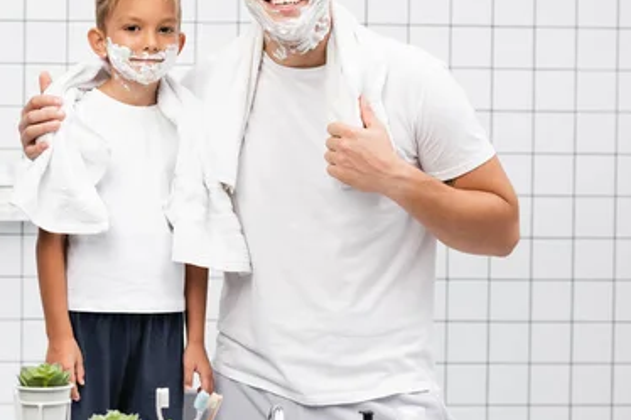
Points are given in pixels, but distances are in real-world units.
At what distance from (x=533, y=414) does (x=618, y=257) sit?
0.50 m

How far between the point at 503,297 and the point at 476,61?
2.16 ft

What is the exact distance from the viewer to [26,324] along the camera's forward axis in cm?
357

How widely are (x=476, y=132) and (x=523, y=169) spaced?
5.36ft

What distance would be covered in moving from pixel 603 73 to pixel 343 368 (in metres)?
1.89

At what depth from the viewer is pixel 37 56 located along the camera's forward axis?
11.6ft

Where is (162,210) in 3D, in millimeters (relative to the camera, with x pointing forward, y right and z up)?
(2141, -251, 0)

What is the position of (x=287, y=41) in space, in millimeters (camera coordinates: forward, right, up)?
(2048, -44, 265)

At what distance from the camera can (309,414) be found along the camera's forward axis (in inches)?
80.1

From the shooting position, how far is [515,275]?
144 inches

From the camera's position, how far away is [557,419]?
3.72 meters

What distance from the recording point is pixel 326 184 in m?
2.05

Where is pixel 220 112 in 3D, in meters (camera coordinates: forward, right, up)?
(2.08, -0.15, 0.16)

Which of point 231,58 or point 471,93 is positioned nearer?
point 231,58

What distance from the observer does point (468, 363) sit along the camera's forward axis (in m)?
3.68

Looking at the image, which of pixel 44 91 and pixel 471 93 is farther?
pixel 471 93

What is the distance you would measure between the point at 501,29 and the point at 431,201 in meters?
1.77

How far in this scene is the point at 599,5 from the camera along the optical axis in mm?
3627

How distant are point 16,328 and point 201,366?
154 cm

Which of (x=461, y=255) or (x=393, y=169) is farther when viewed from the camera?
(x=461, y=255)

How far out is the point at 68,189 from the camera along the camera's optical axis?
2.05m
